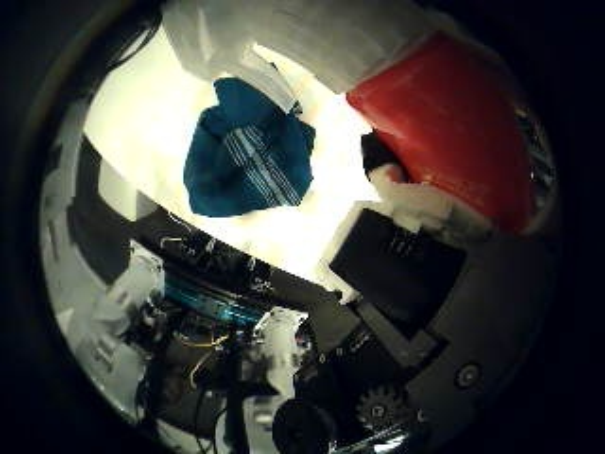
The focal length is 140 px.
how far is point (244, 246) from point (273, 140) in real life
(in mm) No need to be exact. Approximately 278mm
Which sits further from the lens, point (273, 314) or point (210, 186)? Point (273, 314)
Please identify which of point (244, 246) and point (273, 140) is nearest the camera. Point (273, 140)
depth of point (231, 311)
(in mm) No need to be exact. Approximately 381mm
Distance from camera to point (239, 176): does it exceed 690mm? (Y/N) N
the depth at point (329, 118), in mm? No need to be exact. Approximately 306mm
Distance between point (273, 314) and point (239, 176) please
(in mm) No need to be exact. Approximately 408mm
